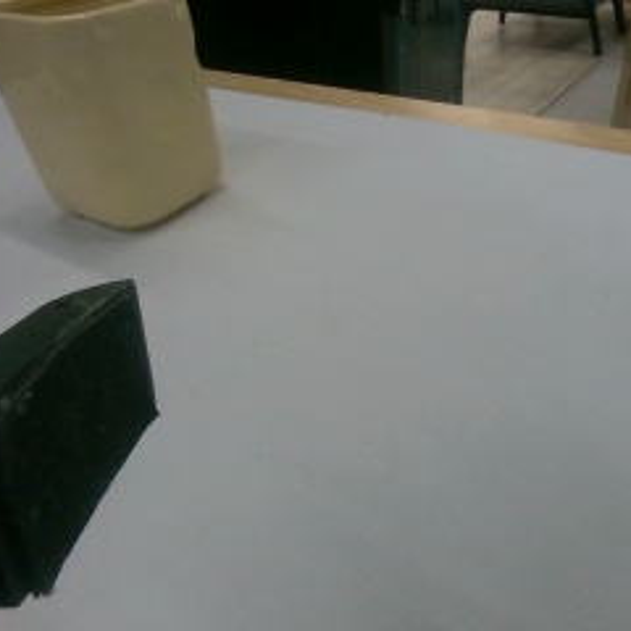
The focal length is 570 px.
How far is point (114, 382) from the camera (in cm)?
8.2
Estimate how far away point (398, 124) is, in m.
0.441
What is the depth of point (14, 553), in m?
0.062
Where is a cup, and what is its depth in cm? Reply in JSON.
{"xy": [93, 61], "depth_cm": 26.1}
